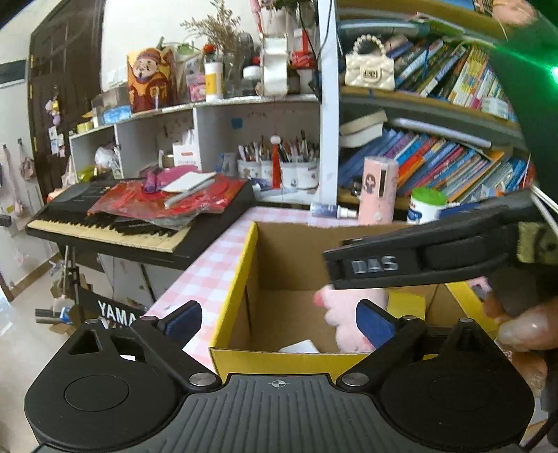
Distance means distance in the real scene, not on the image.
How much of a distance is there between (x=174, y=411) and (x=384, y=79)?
0.67 meters

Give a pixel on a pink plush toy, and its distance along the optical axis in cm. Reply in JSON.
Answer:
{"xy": [336, 310], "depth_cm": 28.1}

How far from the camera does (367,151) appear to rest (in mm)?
663

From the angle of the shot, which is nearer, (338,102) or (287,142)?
(338,102)

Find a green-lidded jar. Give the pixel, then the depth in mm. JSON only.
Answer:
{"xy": [427, 206], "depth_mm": 513}

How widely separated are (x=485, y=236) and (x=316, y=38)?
726mm

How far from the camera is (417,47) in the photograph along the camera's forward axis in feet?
1.55

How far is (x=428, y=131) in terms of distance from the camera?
1.866 ft

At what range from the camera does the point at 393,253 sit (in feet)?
0.32

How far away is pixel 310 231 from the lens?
1.153 feet

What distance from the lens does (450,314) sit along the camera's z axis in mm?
234

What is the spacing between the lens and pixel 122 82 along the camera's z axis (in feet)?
2.85

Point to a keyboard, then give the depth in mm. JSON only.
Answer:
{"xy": [123, 231], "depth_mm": 546}

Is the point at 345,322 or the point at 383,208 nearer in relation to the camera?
the point at 345,322

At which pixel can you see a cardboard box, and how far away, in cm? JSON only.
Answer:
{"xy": [240, 279], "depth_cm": 24.9}

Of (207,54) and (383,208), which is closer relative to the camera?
(383,208)

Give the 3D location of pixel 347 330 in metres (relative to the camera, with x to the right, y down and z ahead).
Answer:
(0.073, 0.099, 0.266)

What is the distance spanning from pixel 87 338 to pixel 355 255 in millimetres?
114

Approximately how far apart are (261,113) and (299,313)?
79.3cm

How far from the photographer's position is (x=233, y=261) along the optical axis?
47.9 cm

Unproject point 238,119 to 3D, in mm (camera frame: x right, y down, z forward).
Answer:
(-162, -465, 919)

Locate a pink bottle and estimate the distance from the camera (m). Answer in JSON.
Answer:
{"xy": [378, 188], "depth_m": 0.534}
